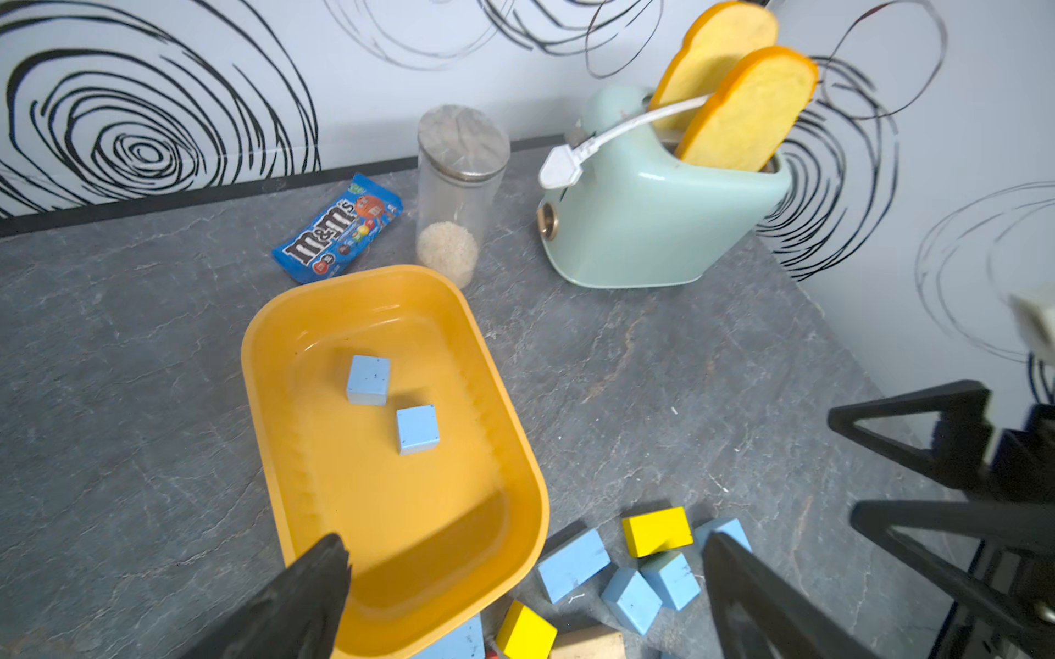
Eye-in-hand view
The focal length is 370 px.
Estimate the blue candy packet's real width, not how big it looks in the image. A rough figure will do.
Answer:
Approx. 6 cm
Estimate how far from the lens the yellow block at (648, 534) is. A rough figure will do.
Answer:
Approx. 33 cm
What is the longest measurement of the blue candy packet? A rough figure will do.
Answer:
Approx. 13 cm
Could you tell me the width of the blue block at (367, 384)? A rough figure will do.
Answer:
Approx. 3 cm
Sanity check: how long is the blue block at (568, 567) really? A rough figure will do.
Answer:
Approx. 6 cm
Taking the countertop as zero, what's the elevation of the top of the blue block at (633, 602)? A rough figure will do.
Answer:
Approx. 3 cm
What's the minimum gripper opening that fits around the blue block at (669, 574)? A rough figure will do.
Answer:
Approx. 4 cm
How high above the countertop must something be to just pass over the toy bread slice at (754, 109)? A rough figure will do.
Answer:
Approx. 24 cm
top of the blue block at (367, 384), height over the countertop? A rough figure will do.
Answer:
Approx. 4 cm
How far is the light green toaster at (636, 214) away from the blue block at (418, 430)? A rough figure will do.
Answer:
Approx. 26 cm
